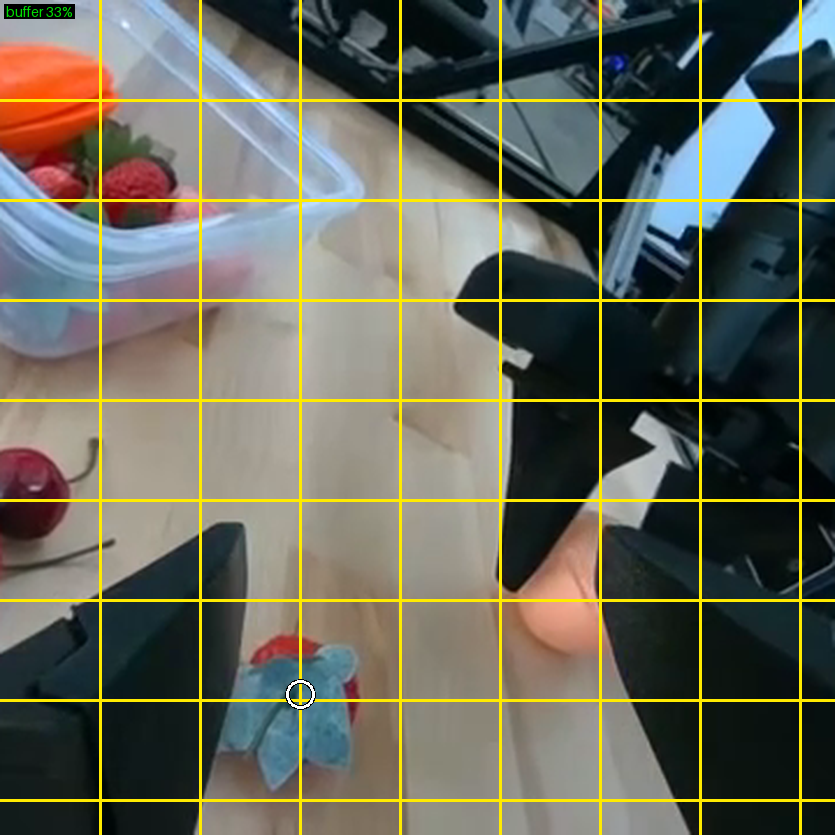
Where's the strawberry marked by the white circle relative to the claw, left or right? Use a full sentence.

The lateral correction needed for the strawberry marked by the white circle is to the left.

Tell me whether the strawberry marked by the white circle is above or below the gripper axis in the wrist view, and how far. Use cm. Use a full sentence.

Relative to where the jaws point in the wrist view, the strawberry marked by the white circle is 7.9 centimetres down.

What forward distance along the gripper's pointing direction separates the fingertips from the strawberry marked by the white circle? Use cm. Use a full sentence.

The fingertips would draw level with the strawberry marked by the white circle after a forward move of 6.4 centimetres.

